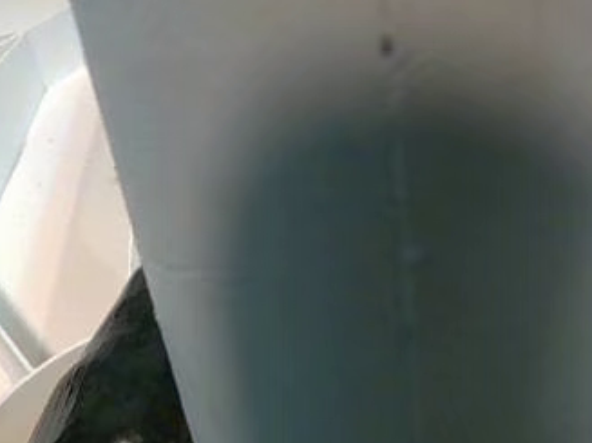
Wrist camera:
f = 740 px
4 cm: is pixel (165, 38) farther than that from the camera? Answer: yes
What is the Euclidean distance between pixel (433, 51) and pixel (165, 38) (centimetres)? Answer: approx. 2 cm
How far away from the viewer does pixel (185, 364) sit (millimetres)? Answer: approx. 60 mm
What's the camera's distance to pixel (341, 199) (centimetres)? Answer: approx. 6 cm
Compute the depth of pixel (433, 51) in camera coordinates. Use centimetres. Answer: approx. 5 cm
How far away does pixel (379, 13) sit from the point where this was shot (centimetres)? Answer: approx. 5 cm
